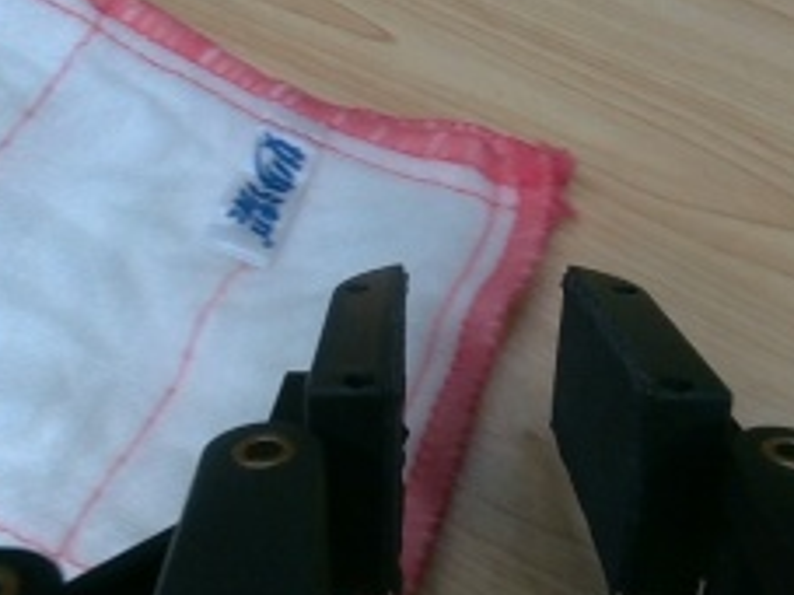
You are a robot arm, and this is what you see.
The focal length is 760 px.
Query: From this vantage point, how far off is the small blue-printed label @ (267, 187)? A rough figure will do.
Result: The depth of the small blue-printed label @ (267, 187) is 0.14 m.
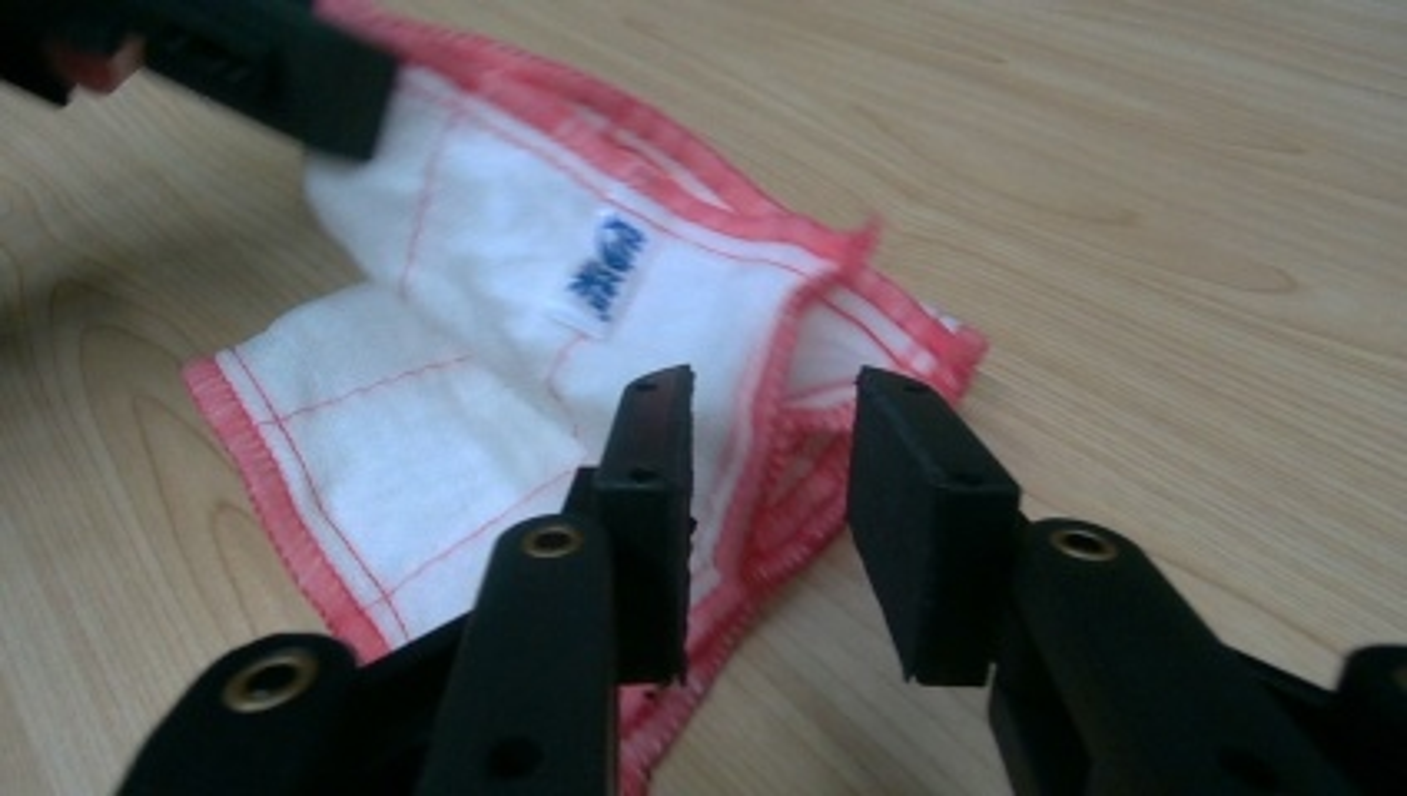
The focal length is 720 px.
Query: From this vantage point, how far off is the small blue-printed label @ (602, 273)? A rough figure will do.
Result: The depth of the small blue-printed label @ (602, 273) is 0.15 m.
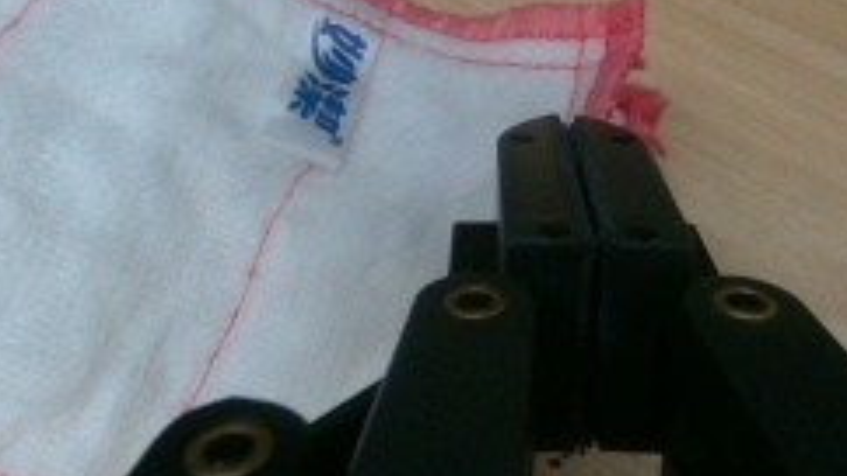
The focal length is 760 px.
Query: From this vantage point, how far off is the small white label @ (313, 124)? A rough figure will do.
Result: The depth of the small white label @ (313, 124) is 0.14 m.
